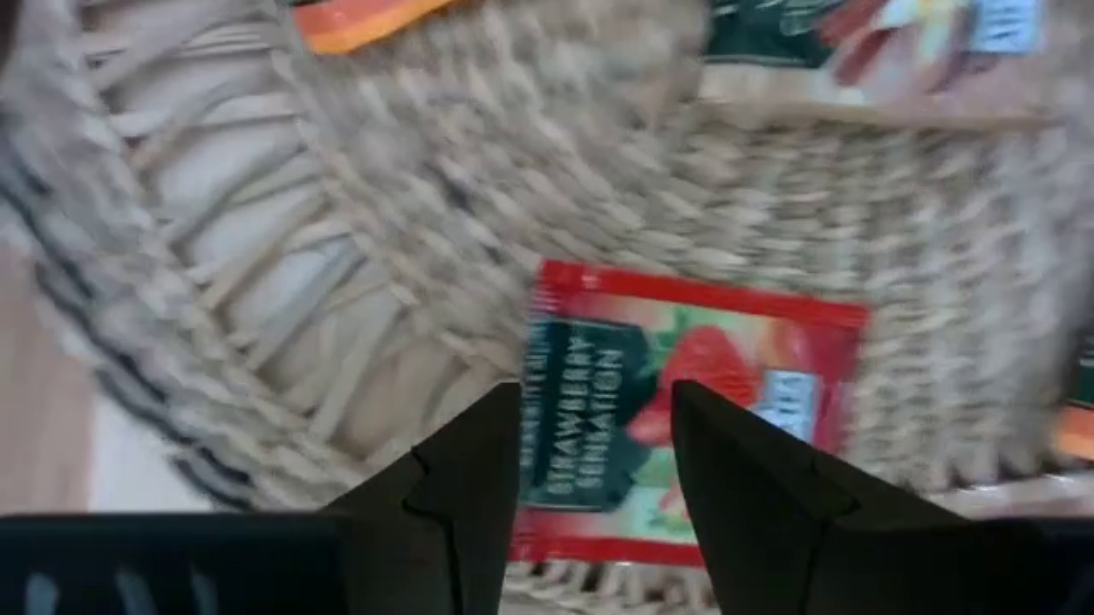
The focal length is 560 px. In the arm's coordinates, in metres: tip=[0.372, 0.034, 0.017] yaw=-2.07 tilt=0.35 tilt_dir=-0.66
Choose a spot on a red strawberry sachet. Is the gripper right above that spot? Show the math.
Red strawberry sachet: at (636, 332)
Spot straight below the gripper: (592, 400)
Gap right in the picture ≈ 0.010 m
Gap up in the picture ≈ 0.015 m
Picture right, in the arm's axes = (cos(yaw), sin(yaw)) = (cos(-2.07), sin(-2.07)) = (-0.479, -0.878)
Picture up, in the arm's axes = (-sin(yaw), cos(yaw)) = (0.878, -0.479)
Move = gap right × picture right + gap up × picture up = 0.010 × (-0.479, -0.878) + 0.015 × (0.878, -0.479) = (0.008, -0.016) m
New position = tip + move = (0.372, 0.034) + (0.008, -0.016) = (0.380, 0.018) m
Distance to move = √(0.008² + (-0.016)²) = 0.018 m
Lined up (within 0.02 m)? 0.018 < 0.02, so yes
